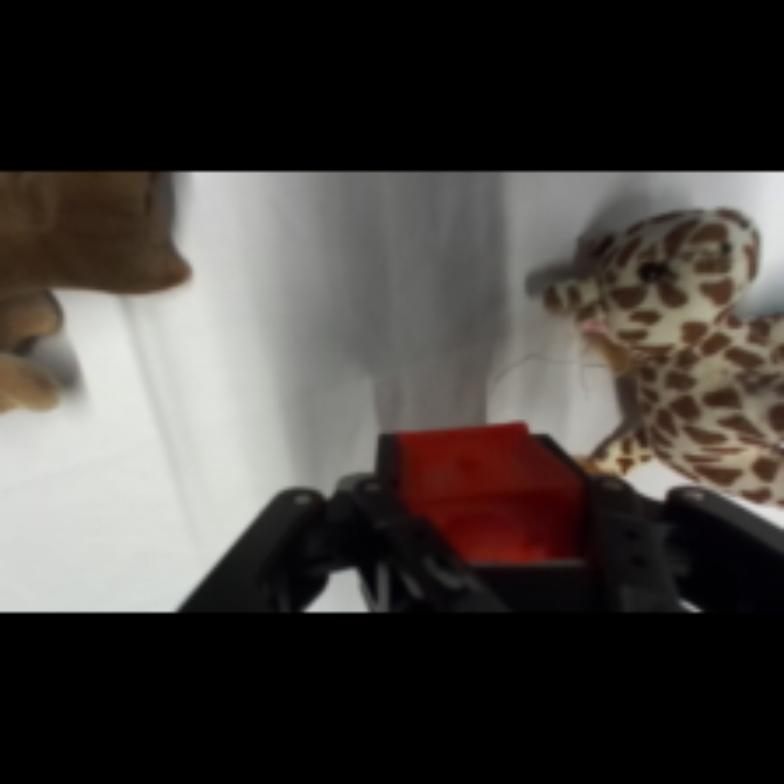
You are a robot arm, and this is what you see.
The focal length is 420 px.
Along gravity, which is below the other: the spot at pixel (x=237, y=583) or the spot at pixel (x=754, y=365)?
The spot at pixel (x=754, y=365)
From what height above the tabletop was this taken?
22 centimetres
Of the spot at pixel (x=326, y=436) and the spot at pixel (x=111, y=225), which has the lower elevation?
The spot at pixel (x=326, y=436)
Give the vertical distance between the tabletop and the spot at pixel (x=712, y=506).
13 centimetres
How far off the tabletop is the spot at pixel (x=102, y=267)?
3 centimetres
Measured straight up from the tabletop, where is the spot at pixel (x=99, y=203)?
4 centimetres
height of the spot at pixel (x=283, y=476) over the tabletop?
0 centimetres
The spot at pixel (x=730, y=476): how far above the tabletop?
6 centimetres
